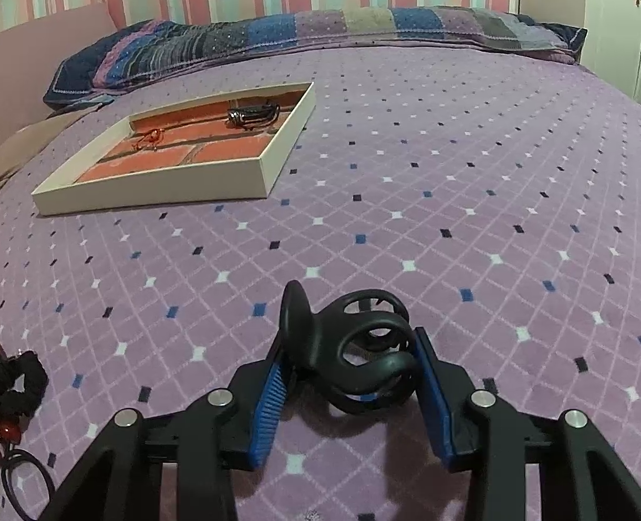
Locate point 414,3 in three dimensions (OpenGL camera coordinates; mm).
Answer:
(446, 1316, -1221)

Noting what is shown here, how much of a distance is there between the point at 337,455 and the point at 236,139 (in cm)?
34.1

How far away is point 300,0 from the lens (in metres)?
1.251

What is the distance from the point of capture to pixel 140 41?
1027mm

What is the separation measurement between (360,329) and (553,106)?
1.842 ft

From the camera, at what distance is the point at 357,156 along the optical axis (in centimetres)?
28.6

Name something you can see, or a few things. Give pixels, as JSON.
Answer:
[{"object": "hair tie", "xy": [24, 484]}]

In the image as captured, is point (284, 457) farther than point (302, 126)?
No

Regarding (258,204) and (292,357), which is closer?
(292,357)

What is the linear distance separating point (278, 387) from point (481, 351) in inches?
3.74

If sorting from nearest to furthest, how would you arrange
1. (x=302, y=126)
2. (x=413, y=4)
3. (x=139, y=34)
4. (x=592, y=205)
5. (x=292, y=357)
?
1. (x=292, y=357)
2. (x=592, y=205)
3. (x=302, y=126)
4. (x=139, y=34)
5. (x=413, y=4)

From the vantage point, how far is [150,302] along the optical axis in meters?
0.179

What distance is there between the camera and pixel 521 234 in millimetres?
186

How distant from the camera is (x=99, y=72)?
0.945 meters

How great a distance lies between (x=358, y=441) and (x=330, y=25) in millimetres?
1123

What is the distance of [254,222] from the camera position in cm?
22.5

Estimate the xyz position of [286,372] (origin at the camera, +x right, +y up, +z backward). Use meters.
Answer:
(-0.011, -0.036, -0.099)

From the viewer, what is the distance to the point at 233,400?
74 millimetres
